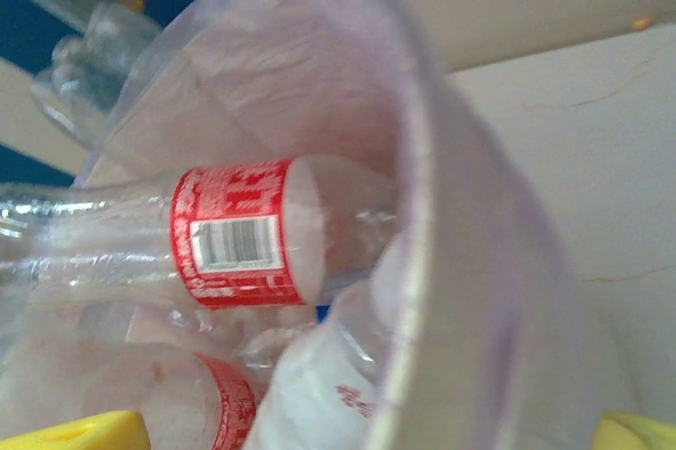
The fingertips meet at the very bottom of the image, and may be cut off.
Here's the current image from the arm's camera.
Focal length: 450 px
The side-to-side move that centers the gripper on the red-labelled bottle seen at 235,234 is 5 cm left.
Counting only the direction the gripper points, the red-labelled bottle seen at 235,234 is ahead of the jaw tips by 8 cm.
